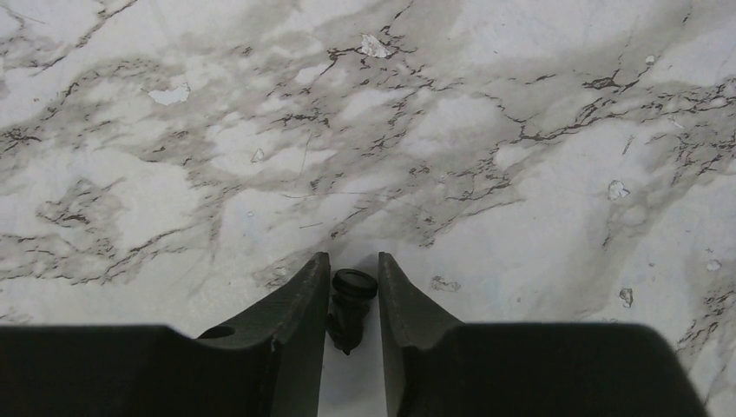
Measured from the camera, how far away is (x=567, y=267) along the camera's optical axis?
0.16m

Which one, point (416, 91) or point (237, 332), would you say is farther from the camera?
point (416, 91)

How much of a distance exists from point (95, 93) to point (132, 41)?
26 mm

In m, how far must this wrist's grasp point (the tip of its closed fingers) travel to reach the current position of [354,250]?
0.007

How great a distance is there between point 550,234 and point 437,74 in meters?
0.08

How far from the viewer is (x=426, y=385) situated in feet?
0.14

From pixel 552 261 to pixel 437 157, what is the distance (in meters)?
0.07

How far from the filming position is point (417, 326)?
0.251 ft

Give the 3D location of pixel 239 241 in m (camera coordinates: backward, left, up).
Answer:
(-0.153, 0.054, -0.012)

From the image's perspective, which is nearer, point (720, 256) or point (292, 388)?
point (292, 388)

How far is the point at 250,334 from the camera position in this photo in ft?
0.23

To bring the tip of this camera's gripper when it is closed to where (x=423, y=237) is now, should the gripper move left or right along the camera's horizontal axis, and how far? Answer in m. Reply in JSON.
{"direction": "right", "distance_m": 0.029}

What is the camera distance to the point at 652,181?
0.530ft

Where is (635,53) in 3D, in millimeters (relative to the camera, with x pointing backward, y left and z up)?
(-163, -116, 70)

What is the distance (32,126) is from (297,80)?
109 millimetres

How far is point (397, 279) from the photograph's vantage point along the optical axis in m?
0.11

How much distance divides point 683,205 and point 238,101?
0.20 metres

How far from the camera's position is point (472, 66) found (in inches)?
6.29

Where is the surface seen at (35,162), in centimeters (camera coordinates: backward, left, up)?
(-15.1, 13.7, 2.0)

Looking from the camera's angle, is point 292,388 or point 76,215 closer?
point 292,388

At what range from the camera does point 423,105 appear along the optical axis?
158 millimetres

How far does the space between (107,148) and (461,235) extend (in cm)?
15.0

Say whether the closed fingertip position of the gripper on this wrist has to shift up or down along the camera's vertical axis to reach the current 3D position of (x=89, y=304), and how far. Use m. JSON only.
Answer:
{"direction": "down", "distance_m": 0.018}

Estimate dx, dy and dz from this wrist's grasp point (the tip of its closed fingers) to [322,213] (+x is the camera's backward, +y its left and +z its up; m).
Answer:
(-0.006, 0.013, 0.019)

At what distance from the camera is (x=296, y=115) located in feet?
0.51
